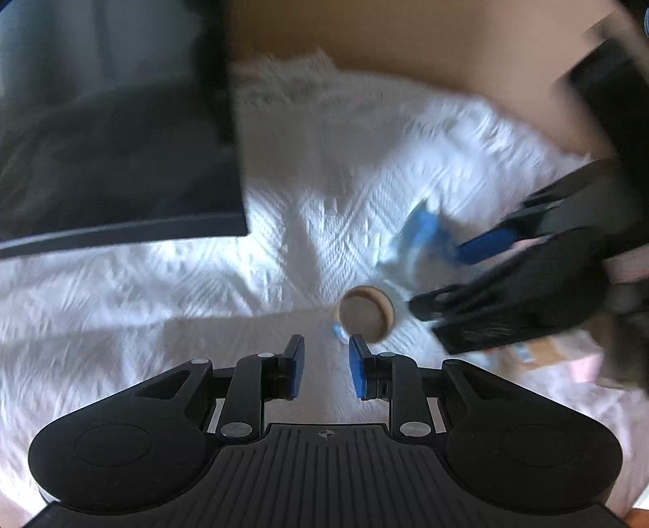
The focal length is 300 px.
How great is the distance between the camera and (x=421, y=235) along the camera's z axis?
22.5cm

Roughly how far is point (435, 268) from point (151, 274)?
0.208m

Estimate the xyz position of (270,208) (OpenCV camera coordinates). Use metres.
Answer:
(-0.035, -0.039, 0.187)

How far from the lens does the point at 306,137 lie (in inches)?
7.33

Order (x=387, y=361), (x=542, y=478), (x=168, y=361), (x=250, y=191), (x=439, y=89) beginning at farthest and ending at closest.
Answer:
(x=439, y=89)
(x=250, y=191)
(x=168, y=361)
(x=387, y=361)
(x=542, y=478)

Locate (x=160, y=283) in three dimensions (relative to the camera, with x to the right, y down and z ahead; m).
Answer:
(-0.112, 0.008, 0.185)

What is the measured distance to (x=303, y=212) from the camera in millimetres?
196

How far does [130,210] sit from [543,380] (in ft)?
1.141

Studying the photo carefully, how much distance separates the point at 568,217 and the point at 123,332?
28.0cm

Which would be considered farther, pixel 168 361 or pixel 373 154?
pixel 373 154

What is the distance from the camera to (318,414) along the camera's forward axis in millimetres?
191

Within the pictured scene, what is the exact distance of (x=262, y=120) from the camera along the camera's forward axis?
0.565 ft

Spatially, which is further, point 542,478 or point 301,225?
point 301,225

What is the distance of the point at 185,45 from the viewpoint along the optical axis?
0.066 meters

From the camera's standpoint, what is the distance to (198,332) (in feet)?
0.563

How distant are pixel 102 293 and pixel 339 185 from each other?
0.183m

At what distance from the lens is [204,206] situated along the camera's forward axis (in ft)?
0.415

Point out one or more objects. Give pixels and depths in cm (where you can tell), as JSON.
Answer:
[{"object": "bedspread", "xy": [142, 292], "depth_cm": 17.9}, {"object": "brown tape roll", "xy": [367, 316]}, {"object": "pack", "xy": [417, 239], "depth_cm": 22.4}]
